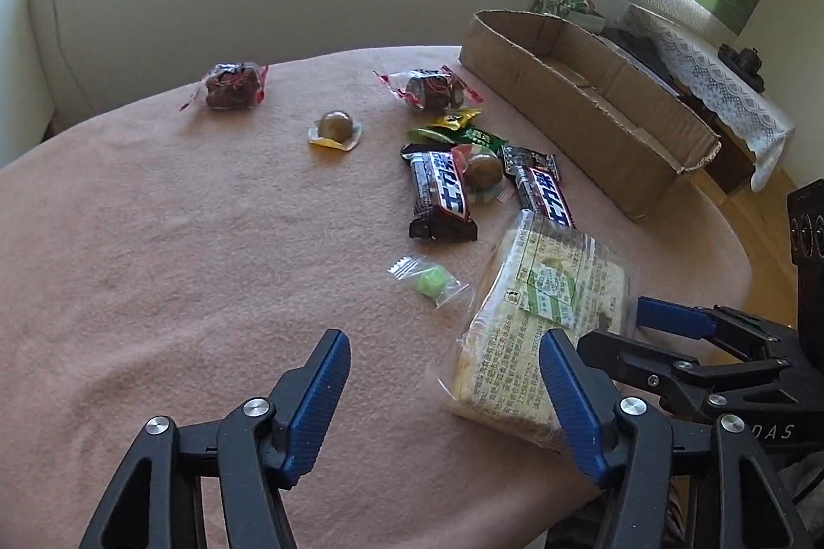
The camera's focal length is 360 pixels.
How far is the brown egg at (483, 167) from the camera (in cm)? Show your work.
True size ≈ 2.5 cm
Edge pixels: (483, 153), (483, 190)
Size in pixels = 190 - 153 = 37 px
Distance from the camera = focal length · true size / size in pixels = 360 · 2.5 / 37 = 24.3 cm
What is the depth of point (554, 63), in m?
0.422
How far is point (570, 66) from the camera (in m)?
0.419
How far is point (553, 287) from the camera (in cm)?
17.0
